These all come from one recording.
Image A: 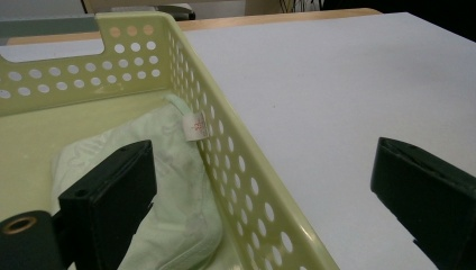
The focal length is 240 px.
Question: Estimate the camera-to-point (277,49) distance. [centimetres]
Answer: about 38.3 cm

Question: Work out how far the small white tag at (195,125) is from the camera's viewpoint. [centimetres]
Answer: about 18.6 cm

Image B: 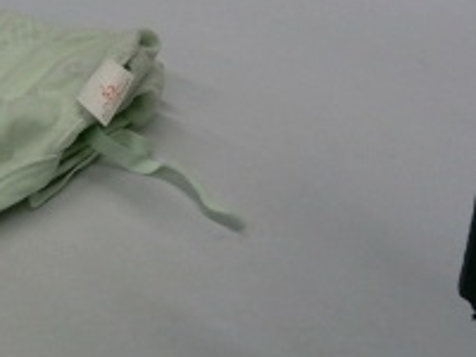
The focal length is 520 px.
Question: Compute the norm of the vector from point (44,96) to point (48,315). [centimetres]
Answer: about 9.5 cm

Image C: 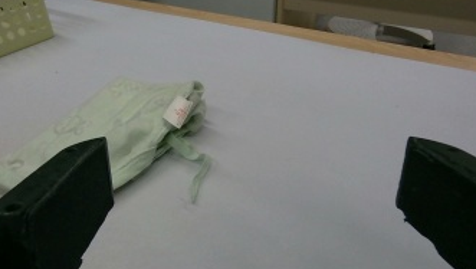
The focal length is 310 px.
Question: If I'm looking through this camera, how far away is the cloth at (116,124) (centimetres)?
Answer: about 23.4 cm

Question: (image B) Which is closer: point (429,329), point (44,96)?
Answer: point (429,329)

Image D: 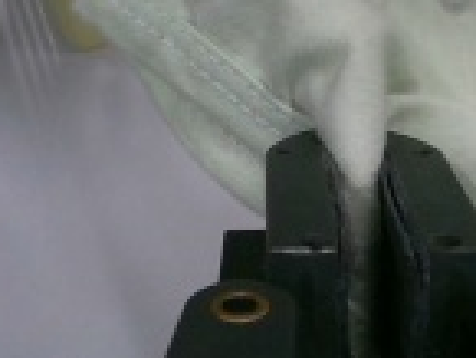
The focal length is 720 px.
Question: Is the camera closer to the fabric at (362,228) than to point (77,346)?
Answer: yes

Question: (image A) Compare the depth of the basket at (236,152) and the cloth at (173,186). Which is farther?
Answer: the cloth

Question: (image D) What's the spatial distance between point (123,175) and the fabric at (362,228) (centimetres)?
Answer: about 15.8 cm

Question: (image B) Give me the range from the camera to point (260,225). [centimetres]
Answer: about 19.3 cm

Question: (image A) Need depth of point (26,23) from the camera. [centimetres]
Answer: about 19.8 cm

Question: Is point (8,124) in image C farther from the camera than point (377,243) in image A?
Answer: yes

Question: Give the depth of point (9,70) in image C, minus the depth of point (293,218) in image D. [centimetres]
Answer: 27.0 cm

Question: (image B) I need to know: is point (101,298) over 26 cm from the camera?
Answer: no

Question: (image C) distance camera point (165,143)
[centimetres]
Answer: about 23.7 cm

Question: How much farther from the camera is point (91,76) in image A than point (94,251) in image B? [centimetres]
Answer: 6.2 cm

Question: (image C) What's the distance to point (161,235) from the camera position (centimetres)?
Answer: about 18.0 cm

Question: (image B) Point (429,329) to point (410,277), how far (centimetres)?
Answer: about 1.9 cm

